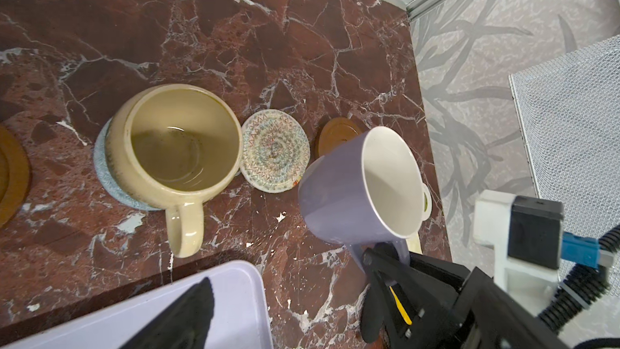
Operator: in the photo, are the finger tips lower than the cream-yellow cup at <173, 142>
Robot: Yes.
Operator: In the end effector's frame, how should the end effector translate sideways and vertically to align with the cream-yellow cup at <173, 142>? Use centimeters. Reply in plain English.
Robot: The alignment correction needed for the cream-yellow cup at <173, 142> in gripper coordinates is 17.5 cm left and 4.0 cm down.
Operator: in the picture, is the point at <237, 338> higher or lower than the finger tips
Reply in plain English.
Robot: In the picture, the point at <237, 338> appears lower than the finger tips.
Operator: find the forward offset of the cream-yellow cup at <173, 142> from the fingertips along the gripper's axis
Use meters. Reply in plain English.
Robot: The forward offset of the cream-yellow cup at <173, 142> from the gripper's fingertips along the gripper's axis is 0.196 m.
